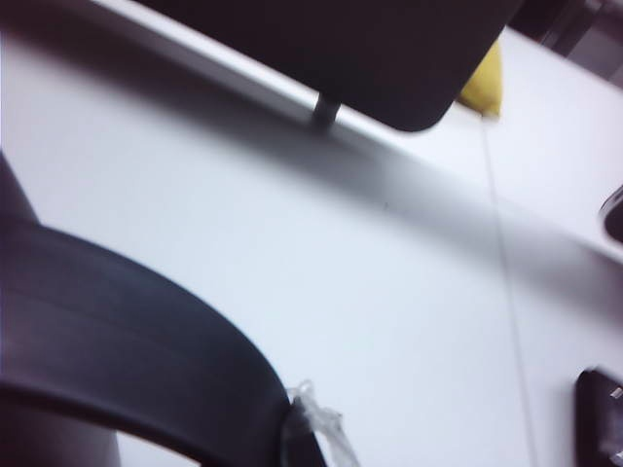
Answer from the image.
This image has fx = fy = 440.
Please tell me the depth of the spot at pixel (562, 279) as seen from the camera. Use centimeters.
42.4

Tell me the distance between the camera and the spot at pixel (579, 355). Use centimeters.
35.9

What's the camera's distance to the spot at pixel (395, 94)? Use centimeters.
41.0

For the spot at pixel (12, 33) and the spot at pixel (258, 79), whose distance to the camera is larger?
spot at pixel (258, 79)

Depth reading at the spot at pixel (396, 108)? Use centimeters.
41.8

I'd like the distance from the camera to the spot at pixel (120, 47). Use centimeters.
40.4

